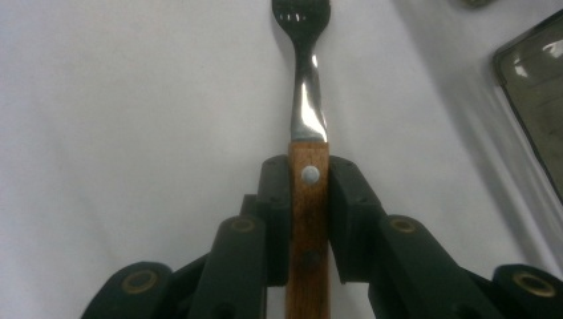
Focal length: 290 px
Euclidean distance point (102, 12) to the fork near (308, 120) - 0.097 m
Euclidean distance point (173, 16) to point (357, 25) - 0.077 m
camera range to the fork near (308, 120) - 0.094 m
real distance point (215, 306) to point (210, 218) - 0.069 m
depth order point (173, 16) vs point (113, 286) - farther - point (173, 16)
distance from camera to point (357, 25) - 0.121 m
closer to camera (point (215, 306) vs point (84, 132)) - point (215, 306)
